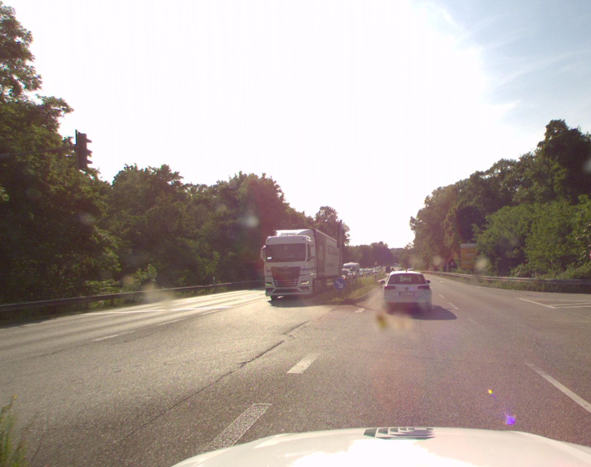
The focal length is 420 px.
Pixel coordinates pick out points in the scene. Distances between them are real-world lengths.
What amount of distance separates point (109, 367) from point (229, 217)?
5363 cm

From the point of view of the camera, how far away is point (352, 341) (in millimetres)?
8632

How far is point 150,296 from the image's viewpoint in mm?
30241

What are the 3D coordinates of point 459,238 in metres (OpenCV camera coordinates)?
(26.92, 0.66, 65.71)

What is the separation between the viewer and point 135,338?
11.4 metres

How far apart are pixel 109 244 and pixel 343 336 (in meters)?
24.3

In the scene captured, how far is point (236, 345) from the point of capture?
889 centimetres

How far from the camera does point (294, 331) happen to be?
10522mm

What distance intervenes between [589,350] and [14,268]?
3562 cm

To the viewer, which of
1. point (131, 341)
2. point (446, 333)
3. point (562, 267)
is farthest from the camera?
point (562, 267)

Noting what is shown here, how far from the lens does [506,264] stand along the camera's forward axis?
39.5m

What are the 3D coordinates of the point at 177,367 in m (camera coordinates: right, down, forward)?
(-1.80, 2.13, 7.25)

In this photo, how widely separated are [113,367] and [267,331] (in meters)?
3.82

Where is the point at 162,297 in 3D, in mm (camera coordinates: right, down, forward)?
(-8484, 4329, 30989)

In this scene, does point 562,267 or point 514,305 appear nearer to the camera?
point 514,305

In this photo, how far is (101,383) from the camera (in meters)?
6.48

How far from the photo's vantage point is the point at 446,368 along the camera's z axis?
5.85 meters

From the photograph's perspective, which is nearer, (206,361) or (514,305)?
(206,361)

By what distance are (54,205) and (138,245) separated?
75.7ft

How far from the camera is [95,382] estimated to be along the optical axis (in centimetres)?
664

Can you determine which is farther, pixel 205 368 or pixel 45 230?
pixel 45 230

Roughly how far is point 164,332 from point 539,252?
29.6 meters

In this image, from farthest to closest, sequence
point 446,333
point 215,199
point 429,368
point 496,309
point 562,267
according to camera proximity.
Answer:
point 215,199 → point 562,267 → point 496,309 → point 446,333 → point 429,368
